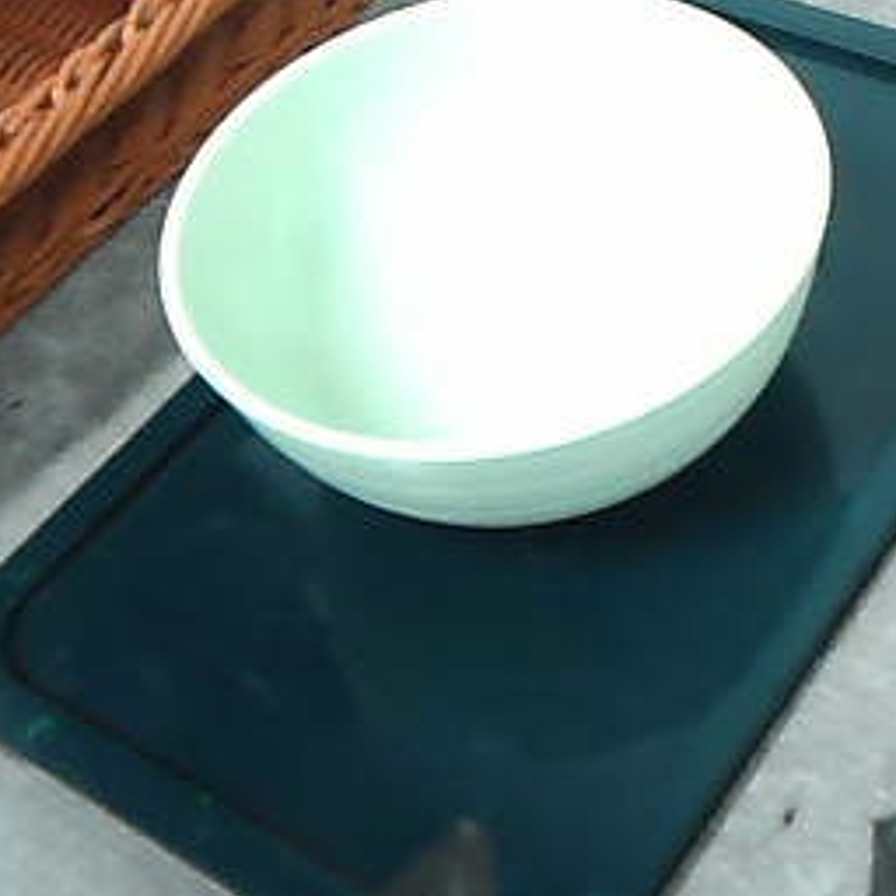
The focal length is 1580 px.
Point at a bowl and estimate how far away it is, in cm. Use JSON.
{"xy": [491, 253], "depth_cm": 36.8}
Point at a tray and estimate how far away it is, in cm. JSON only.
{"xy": [299, 677], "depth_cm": 32.2}
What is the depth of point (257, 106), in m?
0.336
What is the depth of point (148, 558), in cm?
34.4
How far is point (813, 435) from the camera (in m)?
0.344
